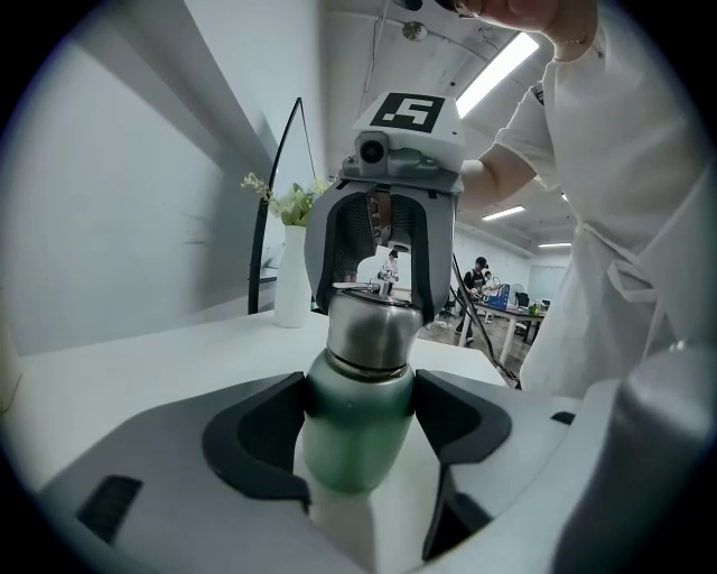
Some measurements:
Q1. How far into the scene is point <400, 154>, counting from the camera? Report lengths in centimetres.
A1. 10.7

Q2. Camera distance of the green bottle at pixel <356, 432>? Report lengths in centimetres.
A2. 7.8

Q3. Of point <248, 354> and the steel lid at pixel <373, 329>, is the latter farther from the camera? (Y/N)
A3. N.

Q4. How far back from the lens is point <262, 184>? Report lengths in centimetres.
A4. 32.2

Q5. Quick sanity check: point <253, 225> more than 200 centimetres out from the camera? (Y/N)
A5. N.

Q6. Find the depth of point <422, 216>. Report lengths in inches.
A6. 4.1

